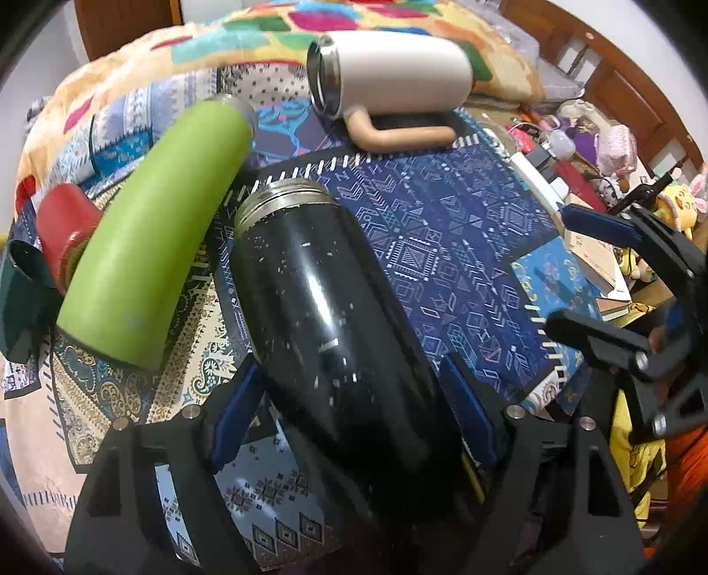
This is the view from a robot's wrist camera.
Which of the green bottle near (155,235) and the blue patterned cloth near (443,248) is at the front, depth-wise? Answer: the green bottle
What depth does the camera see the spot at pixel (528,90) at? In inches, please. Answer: 21.8in
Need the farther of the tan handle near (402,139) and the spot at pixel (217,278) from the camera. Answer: the tan handle near (402,139)
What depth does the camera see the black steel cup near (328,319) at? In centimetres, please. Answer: 8.6cm
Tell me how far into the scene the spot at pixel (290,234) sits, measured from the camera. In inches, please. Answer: 3.8in
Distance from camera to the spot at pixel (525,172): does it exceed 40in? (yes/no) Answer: no
